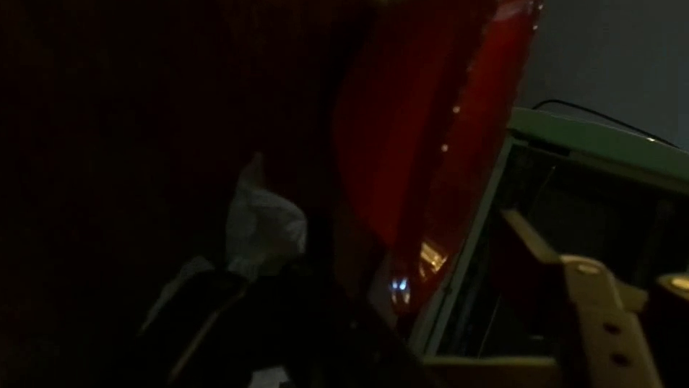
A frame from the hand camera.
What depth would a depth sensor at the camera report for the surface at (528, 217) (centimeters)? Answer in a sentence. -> In camera coordinates, the surface at (528, 217) has a depth of 49.0cm.
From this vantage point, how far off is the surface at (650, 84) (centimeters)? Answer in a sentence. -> Relative to the camera, the surface at (650, 84) sits at a depth of 84.6cm.
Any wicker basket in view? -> No.
